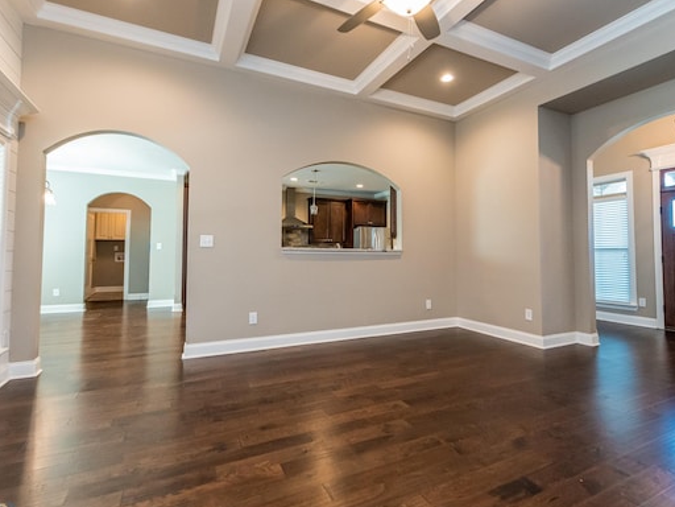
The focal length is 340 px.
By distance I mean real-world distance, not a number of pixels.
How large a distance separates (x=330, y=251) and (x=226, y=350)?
5.17ft

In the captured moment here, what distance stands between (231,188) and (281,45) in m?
1.49

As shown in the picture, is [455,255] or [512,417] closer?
[512,417]

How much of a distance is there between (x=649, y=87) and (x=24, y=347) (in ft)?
20.4

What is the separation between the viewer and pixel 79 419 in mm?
2210

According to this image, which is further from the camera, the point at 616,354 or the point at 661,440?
the point at 616,354

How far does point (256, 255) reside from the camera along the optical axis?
375 centimetres

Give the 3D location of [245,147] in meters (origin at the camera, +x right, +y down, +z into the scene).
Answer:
(-0.98, -1.15, 3.70)

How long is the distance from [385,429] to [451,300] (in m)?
3.15

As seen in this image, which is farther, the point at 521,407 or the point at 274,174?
the point at 274,174

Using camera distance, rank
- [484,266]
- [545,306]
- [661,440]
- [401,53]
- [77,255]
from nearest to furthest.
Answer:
[661,440], [401,53], [545,306], [484,266], [77,255]

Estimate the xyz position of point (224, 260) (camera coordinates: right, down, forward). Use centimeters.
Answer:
(-117, 7, 361)

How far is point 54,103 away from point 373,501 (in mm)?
3841

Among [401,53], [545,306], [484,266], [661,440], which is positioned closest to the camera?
[661,440]

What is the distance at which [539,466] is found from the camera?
5.33 feet

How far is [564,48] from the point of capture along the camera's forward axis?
3.24 meters

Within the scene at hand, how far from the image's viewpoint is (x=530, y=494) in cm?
144

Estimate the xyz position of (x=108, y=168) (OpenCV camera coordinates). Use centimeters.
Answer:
(-449, -168, 689)

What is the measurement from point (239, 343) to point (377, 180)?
5.58m

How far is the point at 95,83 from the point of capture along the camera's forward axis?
3.15m

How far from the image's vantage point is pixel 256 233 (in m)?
3.74

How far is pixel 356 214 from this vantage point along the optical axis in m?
9.23

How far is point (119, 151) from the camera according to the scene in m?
5.76
